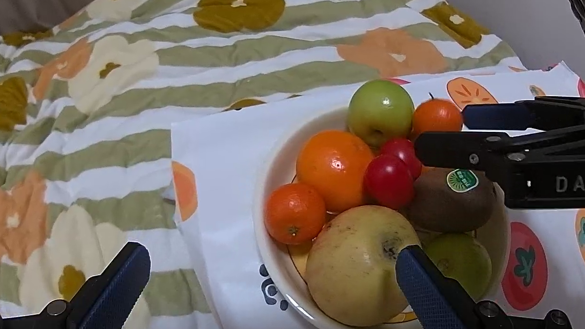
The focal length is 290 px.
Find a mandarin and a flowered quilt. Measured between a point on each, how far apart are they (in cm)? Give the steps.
Mandarin: pixel (294, 213), depth ≈ 16.4 cm
Flowered quilt: pixel (181, 60), depth ≈ 62.4 cm
Gap across the image ≈ 34.6 cm
Depth gap = 62.4 - 16.4 = 46.0 cm
Straight-line distance = √(gap across the image² + depth gap²) = √(34.6² + 46.0²) = 57.6 cm
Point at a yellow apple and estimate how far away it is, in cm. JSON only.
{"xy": [352, 265], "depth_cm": 13.6}
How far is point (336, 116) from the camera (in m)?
0.24
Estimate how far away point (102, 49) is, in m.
0.66
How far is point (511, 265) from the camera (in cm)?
17.9
